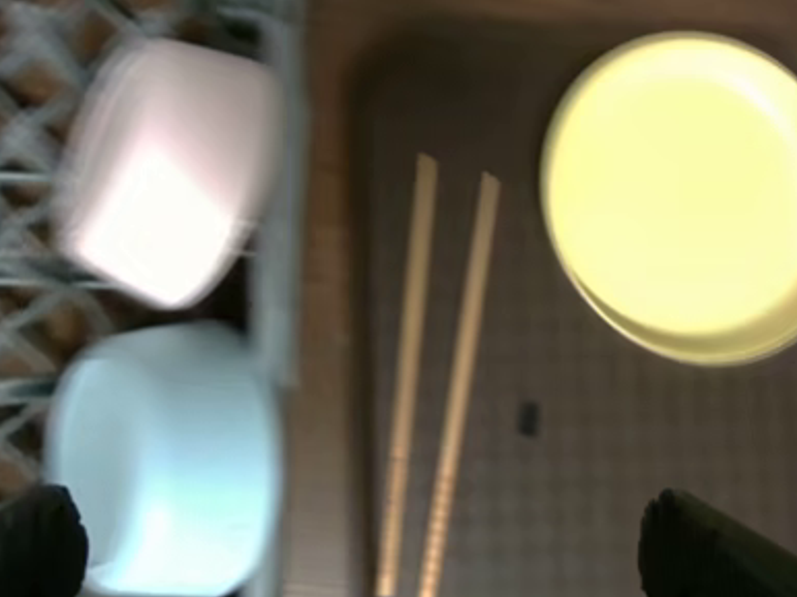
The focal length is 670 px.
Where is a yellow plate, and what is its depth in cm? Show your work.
Position in the image: (700, 207)
Opposite edges: (698, 34), (698, 362)
Apparent span = 362 - 34 = 328 px
Actual span ≈ 18.6 cm
Distance = focal length × actual span / apparent span = 670 × 18.6 / 328 = 38.0 cm
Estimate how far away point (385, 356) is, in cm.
36.2
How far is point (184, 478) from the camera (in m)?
0.235
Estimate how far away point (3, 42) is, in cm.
35.5
